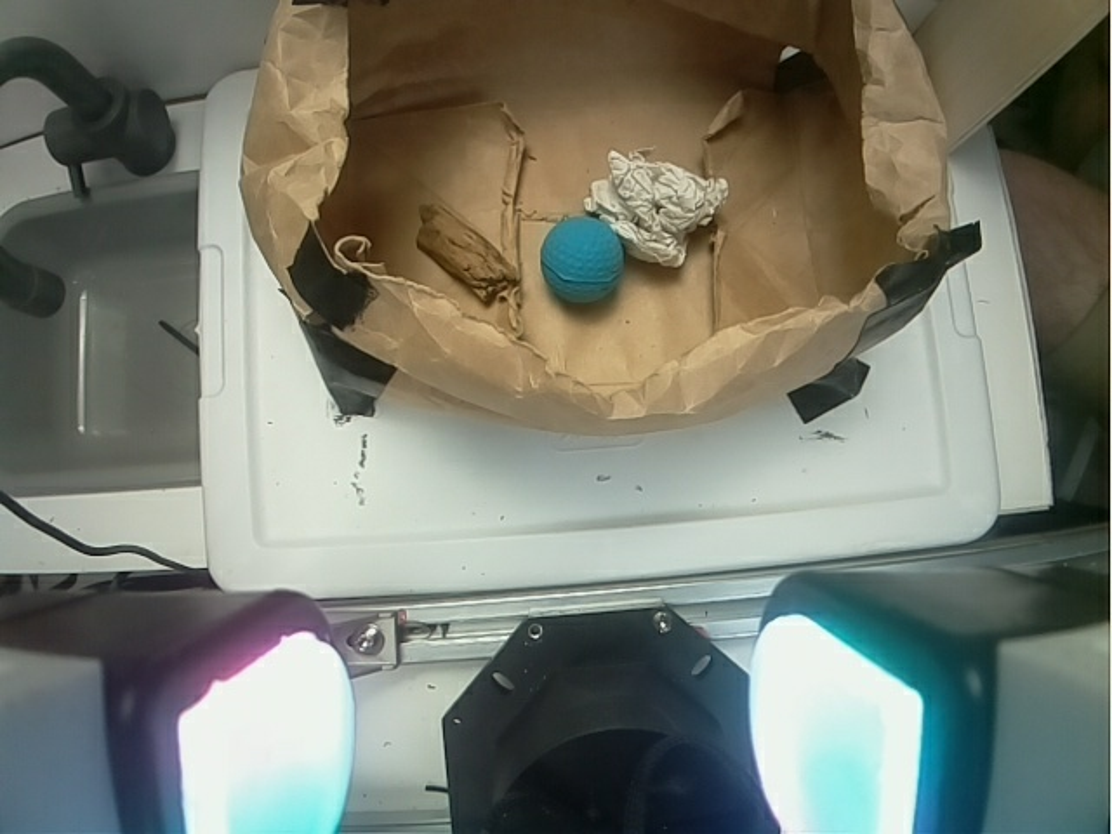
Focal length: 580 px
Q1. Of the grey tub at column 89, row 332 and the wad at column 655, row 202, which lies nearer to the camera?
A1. The wad.

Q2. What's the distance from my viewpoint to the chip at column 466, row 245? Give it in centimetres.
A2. 27.9 centimetres.

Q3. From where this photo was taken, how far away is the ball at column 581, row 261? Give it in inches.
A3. 10.5 inches.

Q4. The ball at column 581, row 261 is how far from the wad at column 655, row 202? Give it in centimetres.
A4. 4.8 centimetres.

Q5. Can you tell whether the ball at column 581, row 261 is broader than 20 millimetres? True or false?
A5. True.

